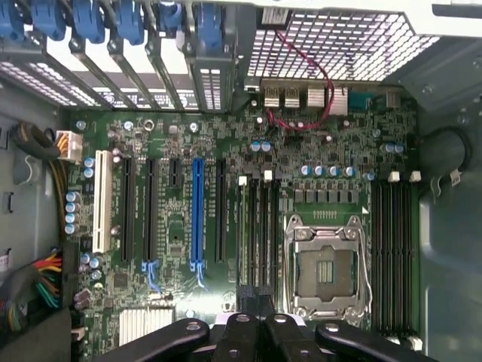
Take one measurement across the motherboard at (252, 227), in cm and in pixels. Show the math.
True size ≈ 30.2 cm
Edges: (69, 234), (400, 222)
Apparent size = √((400 − 69)² + (234 − 222)²) = 331 px
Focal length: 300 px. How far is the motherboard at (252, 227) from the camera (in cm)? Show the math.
Distance from the camera = focal length × true size / apparent size = 300 × 30.2 / 331 = 27.4 cm
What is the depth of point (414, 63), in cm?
20.9
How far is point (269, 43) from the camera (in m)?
0.186
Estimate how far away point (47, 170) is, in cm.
24.6
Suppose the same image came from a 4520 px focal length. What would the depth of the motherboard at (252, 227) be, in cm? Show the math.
Distance from the camera = focal length × true size / apparent size = 4520 × 30.2 / 331 = 412.4 cm
